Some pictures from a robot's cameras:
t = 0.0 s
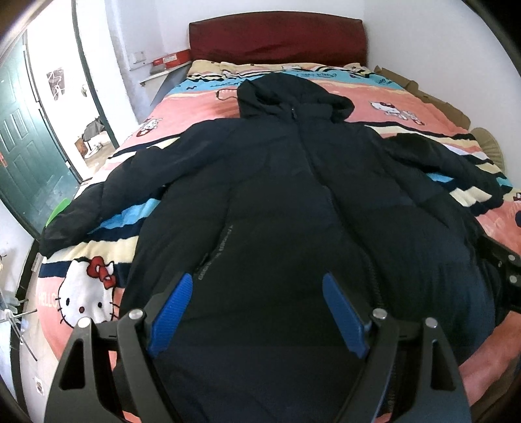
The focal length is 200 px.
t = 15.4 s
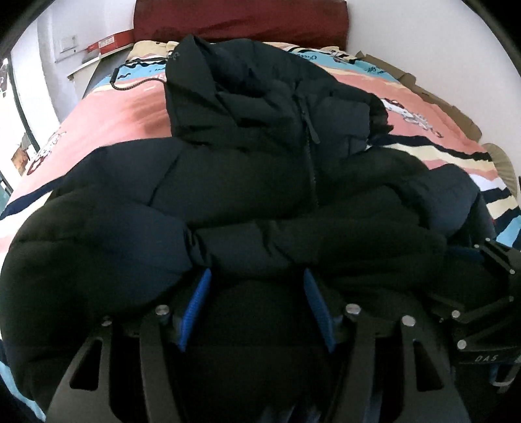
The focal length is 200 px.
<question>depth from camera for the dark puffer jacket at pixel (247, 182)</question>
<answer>0.148 meters</answer>
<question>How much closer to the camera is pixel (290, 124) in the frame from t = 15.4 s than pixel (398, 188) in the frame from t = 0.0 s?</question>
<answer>0.110 meters</answer>
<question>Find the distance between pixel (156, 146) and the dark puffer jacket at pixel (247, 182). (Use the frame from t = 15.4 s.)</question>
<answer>0.084 meters</answer>
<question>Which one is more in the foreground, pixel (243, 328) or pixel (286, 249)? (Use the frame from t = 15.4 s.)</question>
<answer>Pixel (243, 328)</answer>
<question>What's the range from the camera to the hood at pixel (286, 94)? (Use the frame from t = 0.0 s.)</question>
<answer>0.528 meters</answer>
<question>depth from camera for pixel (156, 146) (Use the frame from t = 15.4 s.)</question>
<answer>0.145 meters</answer>
